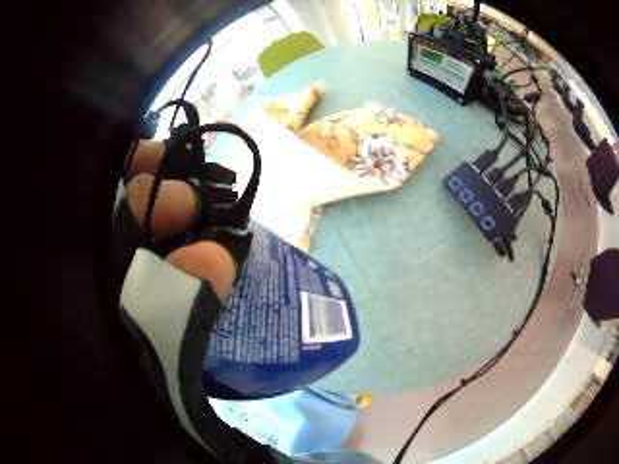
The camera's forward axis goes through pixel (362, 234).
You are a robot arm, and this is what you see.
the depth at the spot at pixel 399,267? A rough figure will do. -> Estimated at 18 cm.
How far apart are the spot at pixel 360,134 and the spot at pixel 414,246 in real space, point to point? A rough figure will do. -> Around 15 cm, point to point.
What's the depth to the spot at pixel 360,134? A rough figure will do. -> I'd say 17 cm.
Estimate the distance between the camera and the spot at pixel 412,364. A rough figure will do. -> 17 cm or so.
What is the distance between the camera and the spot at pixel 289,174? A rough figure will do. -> The depth is 21 cm.
